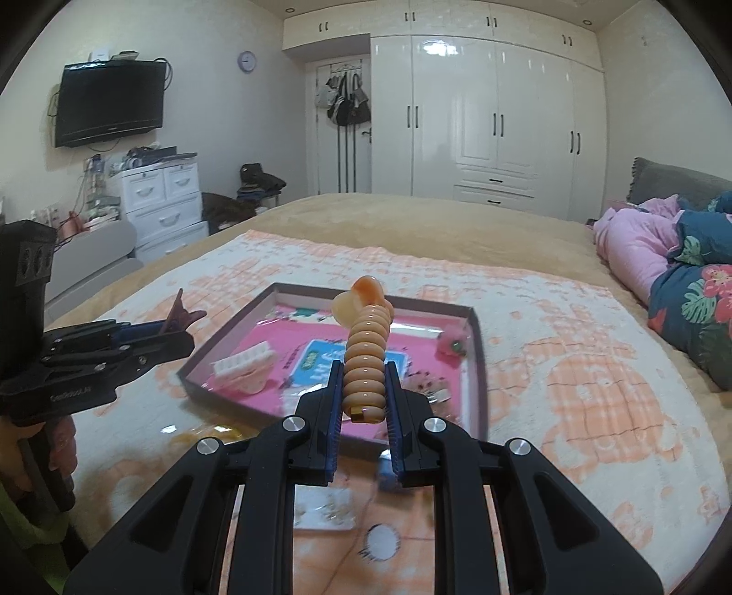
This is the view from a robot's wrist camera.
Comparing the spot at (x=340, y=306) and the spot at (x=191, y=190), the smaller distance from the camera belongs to the spot at (x=340, y=306).
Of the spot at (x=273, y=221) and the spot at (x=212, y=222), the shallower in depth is the spot at (x=273, y=221).
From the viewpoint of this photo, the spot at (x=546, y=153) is one hundred ninety-one centimetres away.
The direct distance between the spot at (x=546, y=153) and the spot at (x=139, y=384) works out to two hundred ninety-four centimetres.
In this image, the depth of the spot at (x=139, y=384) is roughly twenty-six centimetres.
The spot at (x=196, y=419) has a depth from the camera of twenty-three centimetres.
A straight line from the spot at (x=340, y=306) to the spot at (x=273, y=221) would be ninety-four centimetres long.
